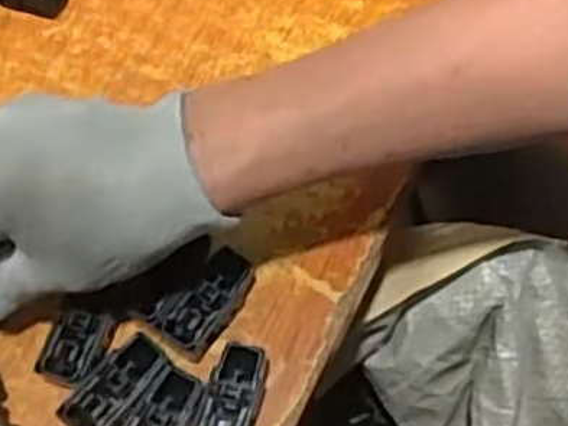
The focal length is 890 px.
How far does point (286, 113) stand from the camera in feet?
1.120

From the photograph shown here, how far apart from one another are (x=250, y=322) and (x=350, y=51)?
13.8cm

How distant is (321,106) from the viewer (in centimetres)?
34.3

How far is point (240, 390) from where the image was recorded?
385 mm

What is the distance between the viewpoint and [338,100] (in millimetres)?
343

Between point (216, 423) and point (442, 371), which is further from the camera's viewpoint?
point (442, 371)

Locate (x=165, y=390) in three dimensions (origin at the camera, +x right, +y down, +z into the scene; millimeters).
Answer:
(-51, 76, 383)

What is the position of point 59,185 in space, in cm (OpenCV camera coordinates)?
(-8.2, -1.0, 33.4)

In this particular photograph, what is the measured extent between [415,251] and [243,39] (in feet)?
0.502

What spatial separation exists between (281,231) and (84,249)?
0.119 metres

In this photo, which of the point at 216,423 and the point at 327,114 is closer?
the point at 327,114

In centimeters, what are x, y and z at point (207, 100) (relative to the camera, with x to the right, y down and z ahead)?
(-3.0, -4.4, 35.2)

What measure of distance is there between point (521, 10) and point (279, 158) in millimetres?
108

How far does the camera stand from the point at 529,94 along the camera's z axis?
0.343 m

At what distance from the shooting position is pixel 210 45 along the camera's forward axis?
19.00 inches

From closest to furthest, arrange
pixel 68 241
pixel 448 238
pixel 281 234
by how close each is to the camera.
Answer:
pixel 68 241 → pixel 281 234 → pixel 448 238

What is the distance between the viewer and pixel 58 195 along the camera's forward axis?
0.334m

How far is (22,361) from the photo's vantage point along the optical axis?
1.346 ft

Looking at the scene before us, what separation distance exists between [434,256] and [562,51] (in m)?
0.188

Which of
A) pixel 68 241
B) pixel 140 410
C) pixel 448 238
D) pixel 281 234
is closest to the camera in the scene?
pixel 68 241

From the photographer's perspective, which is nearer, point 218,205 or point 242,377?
point 218,205

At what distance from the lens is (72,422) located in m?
0.379

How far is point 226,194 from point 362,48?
0.079 meters
